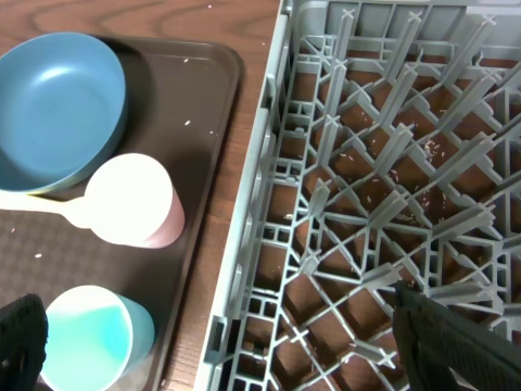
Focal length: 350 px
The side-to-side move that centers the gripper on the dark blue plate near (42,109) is 0.216 m left.
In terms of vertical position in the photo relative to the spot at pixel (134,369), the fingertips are further up.
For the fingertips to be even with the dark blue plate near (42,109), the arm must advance 0.371 m.
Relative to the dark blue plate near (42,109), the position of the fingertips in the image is lower.
